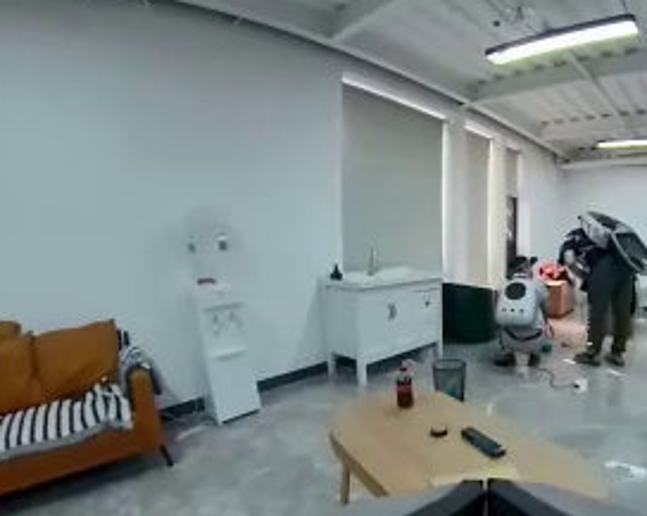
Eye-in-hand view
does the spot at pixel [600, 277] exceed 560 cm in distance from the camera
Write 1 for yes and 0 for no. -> 0
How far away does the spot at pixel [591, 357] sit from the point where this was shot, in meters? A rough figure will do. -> 2.39
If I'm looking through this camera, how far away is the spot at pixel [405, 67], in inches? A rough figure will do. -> 131
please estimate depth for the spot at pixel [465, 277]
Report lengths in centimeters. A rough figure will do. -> 418
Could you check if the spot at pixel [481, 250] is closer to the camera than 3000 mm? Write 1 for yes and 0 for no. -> 0
